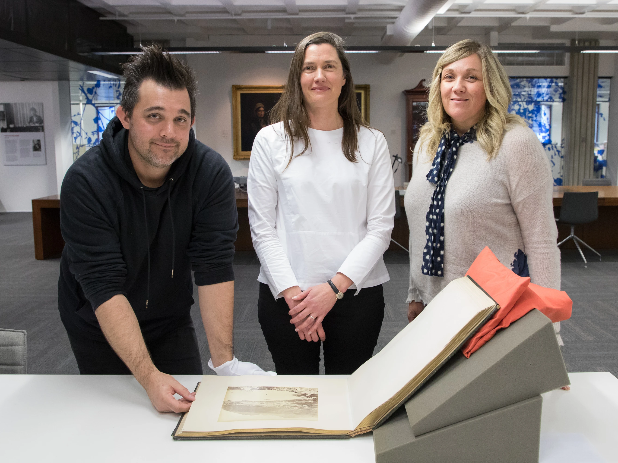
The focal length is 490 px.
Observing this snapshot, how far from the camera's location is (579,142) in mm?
8981

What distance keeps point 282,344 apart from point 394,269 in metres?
3.65

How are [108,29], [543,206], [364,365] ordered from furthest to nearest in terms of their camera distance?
[108,29]
[543,206]
[364,365]

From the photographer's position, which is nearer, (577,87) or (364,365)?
(364,365)

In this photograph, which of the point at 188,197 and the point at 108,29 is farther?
the point at 108,29

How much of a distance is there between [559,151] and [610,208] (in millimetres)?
3824

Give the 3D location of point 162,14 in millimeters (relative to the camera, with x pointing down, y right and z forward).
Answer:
(-3283, -2206, 7472)

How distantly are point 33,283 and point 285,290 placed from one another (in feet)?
13.3

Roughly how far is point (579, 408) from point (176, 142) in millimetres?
1120

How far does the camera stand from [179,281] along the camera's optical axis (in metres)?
1.53

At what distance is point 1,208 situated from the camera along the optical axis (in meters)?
9.93

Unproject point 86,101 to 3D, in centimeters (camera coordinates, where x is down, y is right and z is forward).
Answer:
(-242, -415, 923)

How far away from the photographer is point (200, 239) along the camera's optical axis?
1.43 m

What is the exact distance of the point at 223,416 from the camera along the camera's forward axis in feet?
3.22

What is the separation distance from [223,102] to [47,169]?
12.5 ft

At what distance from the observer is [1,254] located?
5.94 m

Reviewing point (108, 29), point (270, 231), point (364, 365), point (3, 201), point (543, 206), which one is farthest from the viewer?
point (3, 201)

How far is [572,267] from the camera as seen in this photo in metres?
5.01

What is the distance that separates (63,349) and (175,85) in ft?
8.06

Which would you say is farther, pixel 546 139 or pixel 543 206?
pixel 546 139

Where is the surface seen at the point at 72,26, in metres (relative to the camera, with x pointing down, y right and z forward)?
(-2.92, -3.35, 7.04)

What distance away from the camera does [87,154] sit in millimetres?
1315

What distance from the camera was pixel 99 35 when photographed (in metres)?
7.83
